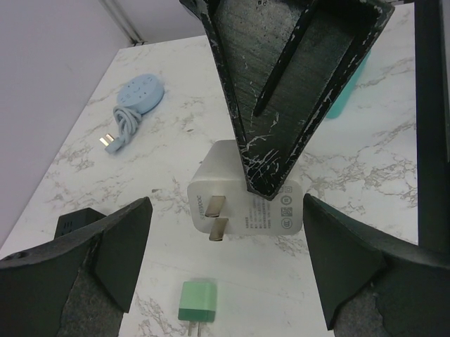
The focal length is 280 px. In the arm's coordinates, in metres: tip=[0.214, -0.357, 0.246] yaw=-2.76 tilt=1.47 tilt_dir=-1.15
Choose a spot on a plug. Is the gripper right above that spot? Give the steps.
Plug: pixel (223, 208)
Going straight down, the gripper lands at: (226, 203)
Error right in the picture ≈ 0.006 m
Error up in the picture ≈ -0.011 m
Picture right, in the arm's axes = (cos(yaw), sin(yaw)) = (cos(-2.76), sin(-2.76)) = (-0.928, -0.372)
Picture up, in the arm's axes = (-sin(yaw), cos(yaw)) = (0.372, -0.928)
Move = error right × picture right + error up × picture up = 0.006 × (-0.928, -0.372) + (-0.011) × (0.372, -0.928) = (-0.010, 0.008) m
Target = tip + move = (0.214, -0.357) + (-0.010, 0.008) = (0.204, -0.349) m
Distance to move = √((-0.010)² + 0.008²) = 0.013 m
Lined up (within 0.02 m)? 0.013 < 0.02, so yes
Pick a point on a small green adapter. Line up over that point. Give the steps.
Small green adapter: pixel (199, 295)
Going straight down, the gripper lands at: (226, 203)
Error right in the picture ≈ -0.120 m
Error up in the picture ≈ -0.011 m
Picture right, in the arm's axes = (cos(yaw), sin(yaw)) = (cos(-2.76), sin(-2.76)) = (-0.928, -0.372)
Picture up, in the arm's axes = (-sin(yaw), cos(yaw)) = (0.372, -0.928)
Move = error right × picture right + error up × picture up = -0.120 × (-0.928, -0.372) + (-0.011) × (0.372, -0.928) = (0.107, 0.055) m
Target = tip + move = (0.214, -0.357) + (0.107, 0.055) = (0.321, -0.302) m
Distance to move = √(0.107² + 0.055²) = 0.120 m
Lined up already (within 0.02 m)? 0.120 ≥ 0.02, so no
